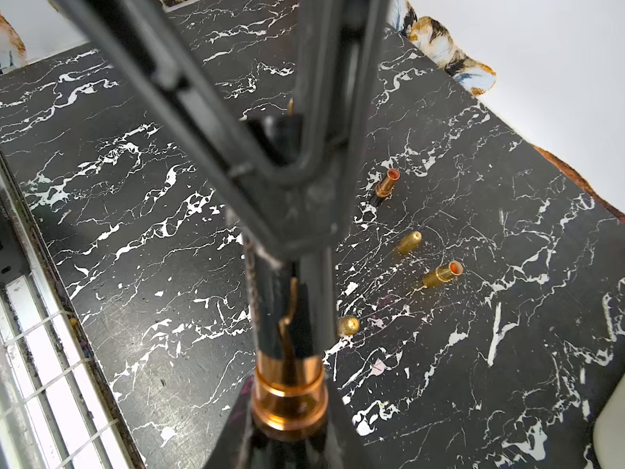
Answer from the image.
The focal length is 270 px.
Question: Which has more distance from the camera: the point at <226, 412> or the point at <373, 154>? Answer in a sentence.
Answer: Of the pair the point at <373, 154> and the point at <226, 412>, the one farther out is the point at <373, 154>.

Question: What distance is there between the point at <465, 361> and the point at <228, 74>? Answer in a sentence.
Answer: Measured point to point, the point at <465, 361> and the point at <228, 74> are 545 millimetres apart.

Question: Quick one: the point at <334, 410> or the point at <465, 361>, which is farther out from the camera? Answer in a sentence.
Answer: Of the point at <465, 361> and the point at <334, 410>, the more remote from the camera is the point at <465, 361>.

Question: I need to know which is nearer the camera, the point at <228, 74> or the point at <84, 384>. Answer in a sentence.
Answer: Between the point at <228, 74> and the point at <84, 384>, the one more in the foreground is the point at <84, 384>.

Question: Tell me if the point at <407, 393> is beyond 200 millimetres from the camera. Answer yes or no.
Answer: yes

